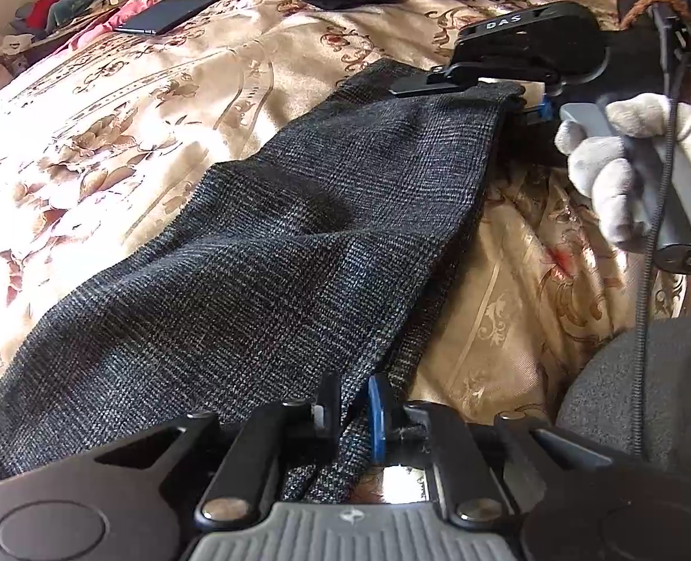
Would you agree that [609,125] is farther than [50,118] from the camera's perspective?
No

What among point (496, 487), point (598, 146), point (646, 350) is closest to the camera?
point (496, 487)

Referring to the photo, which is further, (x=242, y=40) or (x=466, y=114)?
(x=242, y=40)

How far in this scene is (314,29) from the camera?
16.93 inches

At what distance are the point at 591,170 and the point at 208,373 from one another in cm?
20.5

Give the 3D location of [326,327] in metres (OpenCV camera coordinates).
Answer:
(-0.008, 0.021, 0.187)

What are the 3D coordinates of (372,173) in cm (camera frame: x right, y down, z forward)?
(1.7, -6.4, 25.5)

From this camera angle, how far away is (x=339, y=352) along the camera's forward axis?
0.180 metres

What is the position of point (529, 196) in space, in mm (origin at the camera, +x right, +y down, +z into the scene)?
(113, -51, 244)

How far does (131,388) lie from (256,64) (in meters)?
0.349

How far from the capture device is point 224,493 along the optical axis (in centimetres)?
6.2

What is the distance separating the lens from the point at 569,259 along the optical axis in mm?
217

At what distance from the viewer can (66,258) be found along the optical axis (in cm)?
24.8

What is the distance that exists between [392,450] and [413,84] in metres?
0.242

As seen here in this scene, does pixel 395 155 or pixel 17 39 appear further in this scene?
pixel 17 39

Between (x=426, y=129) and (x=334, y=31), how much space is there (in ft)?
0.821

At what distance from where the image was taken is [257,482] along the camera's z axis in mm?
66

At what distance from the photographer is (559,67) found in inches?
7.92

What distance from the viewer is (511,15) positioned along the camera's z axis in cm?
19.8

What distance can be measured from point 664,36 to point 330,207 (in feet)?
0.691

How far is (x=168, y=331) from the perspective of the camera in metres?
0.183

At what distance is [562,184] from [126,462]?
0.896 ft

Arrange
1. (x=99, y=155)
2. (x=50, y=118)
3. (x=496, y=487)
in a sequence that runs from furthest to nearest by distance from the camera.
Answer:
(x=50, y=118), (x=99, y=155), (x=496, y=487)
